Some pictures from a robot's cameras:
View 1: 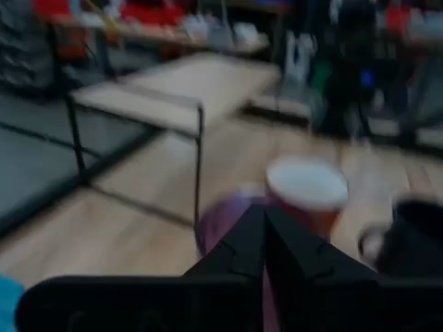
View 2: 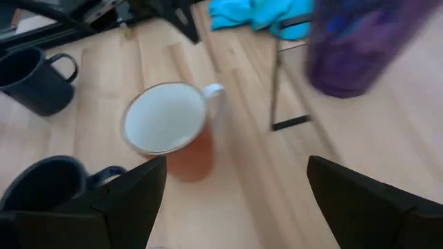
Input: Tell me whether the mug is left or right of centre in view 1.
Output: right
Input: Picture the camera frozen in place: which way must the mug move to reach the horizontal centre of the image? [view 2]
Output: right
